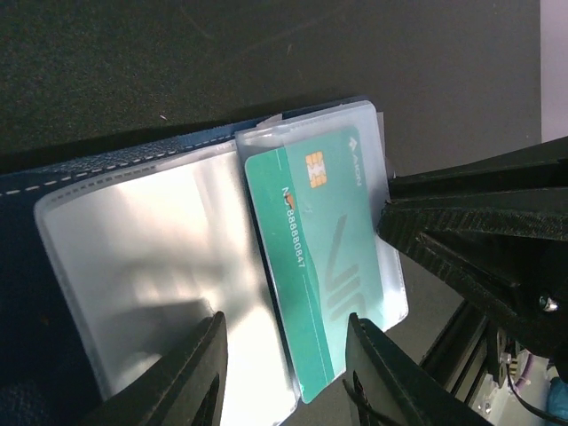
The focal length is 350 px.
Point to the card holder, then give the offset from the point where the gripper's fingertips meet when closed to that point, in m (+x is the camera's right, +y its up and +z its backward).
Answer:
(133, 240), offset (-0.034, 0.028, 0.019)

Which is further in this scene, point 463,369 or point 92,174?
point 463,369

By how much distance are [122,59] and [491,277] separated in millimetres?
146

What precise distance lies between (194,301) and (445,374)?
9.34 inches

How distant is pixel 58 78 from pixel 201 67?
0.122ft

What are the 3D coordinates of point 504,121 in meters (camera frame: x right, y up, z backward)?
(0.225, 0.097, -0.354)

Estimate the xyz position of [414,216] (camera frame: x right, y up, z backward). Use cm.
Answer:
(4.8, 0.0, -12.8)

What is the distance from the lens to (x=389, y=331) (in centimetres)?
18.4

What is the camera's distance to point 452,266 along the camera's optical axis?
0.13m

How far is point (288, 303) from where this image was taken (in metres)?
0.11

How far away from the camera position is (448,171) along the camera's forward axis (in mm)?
140

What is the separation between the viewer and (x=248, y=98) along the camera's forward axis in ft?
0.36

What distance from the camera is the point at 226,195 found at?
3.67 inches

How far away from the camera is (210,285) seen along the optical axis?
9.0 cm

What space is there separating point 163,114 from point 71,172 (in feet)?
0.09

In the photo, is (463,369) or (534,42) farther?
(534,42)

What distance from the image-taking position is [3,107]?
0.07 metres

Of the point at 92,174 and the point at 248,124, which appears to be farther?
the point at 248,124
